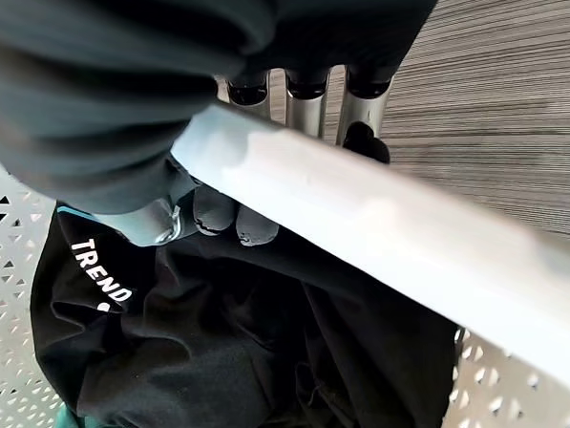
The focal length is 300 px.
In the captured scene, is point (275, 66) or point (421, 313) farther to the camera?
point (421, 313)

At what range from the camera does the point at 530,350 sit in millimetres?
64

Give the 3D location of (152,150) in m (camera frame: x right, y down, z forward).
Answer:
(-0.027, -0.013, 0.061)

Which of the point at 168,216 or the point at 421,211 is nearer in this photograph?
the point at 421,211

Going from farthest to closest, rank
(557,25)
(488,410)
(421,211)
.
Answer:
(557,25)
(488,410)
(421,211)

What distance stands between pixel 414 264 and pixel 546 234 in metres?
0.026

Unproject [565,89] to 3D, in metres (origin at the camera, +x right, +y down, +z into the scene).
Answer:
(0.405, -0.180, 0.450)

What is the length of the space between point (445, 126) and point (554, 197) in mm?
202

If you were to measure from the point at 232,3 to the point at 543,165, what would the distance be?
1.958ft

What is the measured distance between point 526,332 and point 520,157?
55.6 centimetres

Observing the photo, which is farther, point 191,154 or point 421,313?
point 421,313

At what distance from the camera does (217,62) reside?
52mm

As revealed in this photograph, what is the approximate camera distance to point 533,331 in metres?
0.062

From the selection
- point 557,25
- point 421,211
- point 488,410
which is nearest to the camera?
point 421,211

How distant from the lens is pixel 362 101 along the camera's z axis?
120mm

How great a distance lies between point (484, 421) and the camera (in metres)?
0.095

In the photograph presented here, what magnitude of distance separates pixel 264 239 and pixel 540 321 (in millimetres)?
78

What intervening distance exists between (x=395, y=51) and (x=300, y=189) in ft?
0.160

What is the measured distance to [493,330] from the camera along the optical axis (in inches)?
2.66

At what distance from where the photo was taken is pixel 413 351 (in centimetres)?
11.5

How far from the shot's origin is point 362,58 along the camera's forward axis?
8.4 cm

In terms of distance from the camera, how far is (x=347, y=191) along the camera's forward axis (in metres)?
0.068

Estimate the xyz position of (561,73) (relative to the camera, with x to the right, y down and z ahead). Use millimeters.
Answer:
(401, -204, 451)
